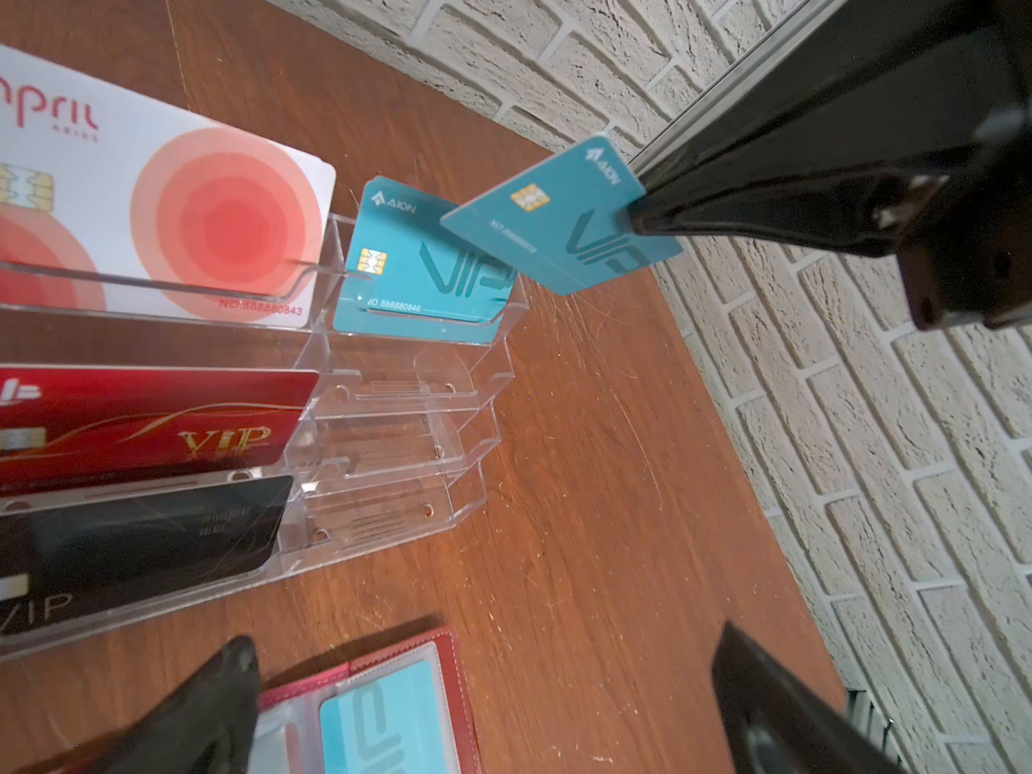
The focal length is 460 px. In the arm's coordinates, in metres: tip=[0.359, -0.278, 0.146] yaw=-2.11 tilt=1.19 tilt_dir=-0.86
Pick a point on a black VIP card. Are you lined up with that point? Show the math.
Black VIP card: at (41, 568)
Where the gripper would land if it went straight down: (269, 698)
Gap right in the picture ≈ -0.080 m
Gap up in the picture ≈ 0.025 m
Picture right, in the arm's axes = (cos(yaw), sin(yaw)) = (cos(-2.11), sin(-2.11)) = (-0.513, -0.858)
Picture up, in the arm's axes = (-sin(yaw), cos(yaw)) = (0.858, -0.513)
Move = gap right × picture right + gap up × picture up = -0.080 × (-0.513, -0.858) + 0.025 × (0.858, -0.513) = (0.062, 0.056) m
Goal = tip + move = (0.359, -0.278) + (0.062, 0.056) = (0.421, -0.222) m
Length of the move = √(0.062² + 0.056²) = 0.084 m
Lined up (within 0.02 m)? 0.084 ≥ 0.02, so no
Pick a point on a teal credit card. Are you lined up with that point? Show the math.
Teal credit card: at (420, 288)
Where the gripper would land if it went straight down: (269, 698)
Gap right in the picture ≈ 0.000 m
Gap up in the picture ≈ 0.136 m
Picture right, in the arm's axes = (cos(yaw), sin(yaw)) = (cos(-2.11), sin(-2.11)) = (-0.513, -0.858)
Picture up, in the arm's axes = (-sin(yaw), cos(yaw)) = (0.858, -0.513)
Move = gap right × picture right + gap up × picture up = 0.000 × (-0.513, -0.858) + 0.136 × (0.858, -0.513) = (0.117, -0.070) m
Goal = tip + move = (0.359, -0.278) + (0.117, -0.070) = (0.476, -0.348) m
Length of the move = √(0.117² + (-0.070)²) = 0.136 m
Lined up (within 0.02 m)? 0.136 ≥ 0.02, so no
